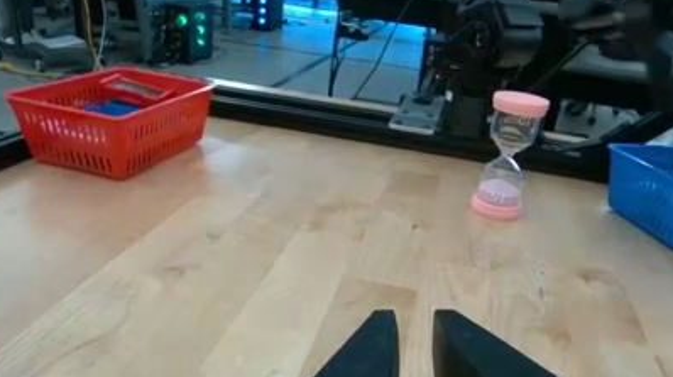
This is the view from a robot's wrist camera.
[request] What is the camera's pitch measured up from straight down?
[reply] roughly 67 deg
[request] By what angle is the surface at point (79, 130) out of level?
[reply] roughly 83 deg
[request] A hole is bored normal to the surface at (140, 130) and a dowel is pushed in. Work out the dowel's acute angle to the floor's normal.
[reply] roughly 82 deg
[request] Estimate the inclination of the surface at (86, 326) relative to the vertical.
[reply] roughly 90 deg
